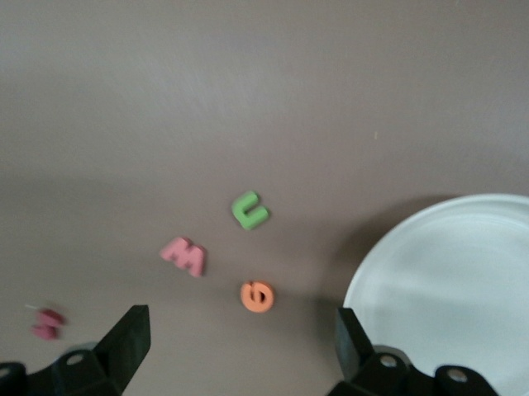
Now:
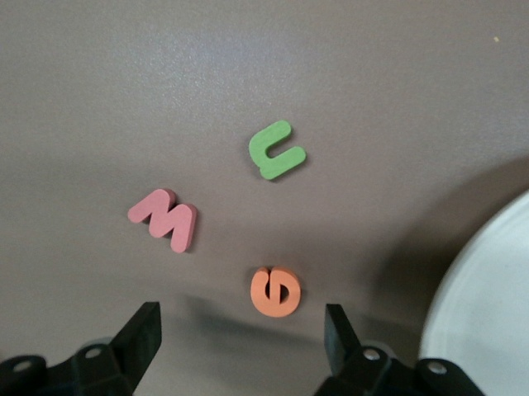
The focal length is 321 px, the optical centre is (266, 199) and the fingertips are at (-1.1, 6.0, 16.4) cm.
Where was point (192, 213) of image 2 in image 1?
[201, 251]
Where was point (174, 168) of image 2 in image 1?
[187, 223]
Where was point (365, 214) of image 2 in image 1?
[308, 245]
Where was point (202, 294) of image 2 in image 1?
[211, 301]
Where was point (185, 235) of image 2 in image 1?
[198, 265]
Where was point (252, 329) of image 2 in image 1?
[244, 321]
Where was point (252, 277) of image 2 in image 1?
[241, 288]
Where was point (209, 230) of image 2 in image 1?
[213, 261]
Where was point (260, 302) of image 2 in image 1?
[248, 303]
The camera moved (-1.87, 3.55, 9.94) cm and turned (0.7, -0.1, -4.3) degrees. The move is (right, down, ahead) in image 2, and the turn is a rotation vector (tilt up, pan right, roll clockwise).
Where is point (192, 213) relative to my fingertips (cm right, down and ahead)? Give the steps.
Same point in image 1: (201, 251)
Lens distortion: small
Corrected for the turn = (201, 251) rotated by (-0.7, 0.1, 4.3) degrees = (198, 250)
Parallax in y = 250 − 213 = 37 px
Pixels from centre = 250 − 199 = 51 px
Depth = (focal length × move down − pixels from centre × move ahead) ÷ parallax = (321 × 3.55 − 51 × 9.94) ÷ 37 = (1139.55 − 506.94) ÷ 37 = 632.61 ÷ 37 = 17.1 cm
Right of the camera = (x − centre x) × depth ÷ focal length = (192 − 266) × 17.1 ÷ 321 = -3.9 cm
Down from the camera = (y − centre y) × depth ÷ focal length = (213 − 199) × 17.1 ÷ 321 = 0.7 cm
From the fingertips = (right, down, depth) − fingertips = (-3.9, 0.7, 17.1) − (-1.1, 6.0, 16.4) = (-2.8, -5.3, 0.7) cm
Would closing now pinch that exact spot? no
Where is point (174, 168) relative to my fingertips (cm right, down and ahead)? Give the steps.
Same point in image 1: (187, 223)
Lens distortion: small
Corrected for the turn = (187, 223) rotated by (-0.7, 0.1, 4.3) degrees = (186, 221)
Parallax in y = 221 − 168 = 53 px
Pixels from centre = 221 − 199 = 22 px
Depth = (focal length × move down − pixels from centre × move ahead) ÷ parallax = (321 × 3.55 − 22 × 9.94) ÷ 53 = (1139.55 − 218.68) ÷ 53 = 920.87 ÷ 53 = 17.4 cm
Right of the camera = (x − centre x) × depth ÷ focal length = (174 − 266) × 17.4 ÷ 321 = -5.0 cm
Down from the camera = (y − centre y) × depth ÷ focal length = (168 − 199) × 17.4 ÷ 321 = -1.7 cm
From the fingertips = (right, down, depth) − fingertips = (-5.0, -1.7, 17.4) − (-1.1, 6.0, 16.4) = (-3.9, -7.7, 1.0) cm
Would closing now pinch that exact spot? no
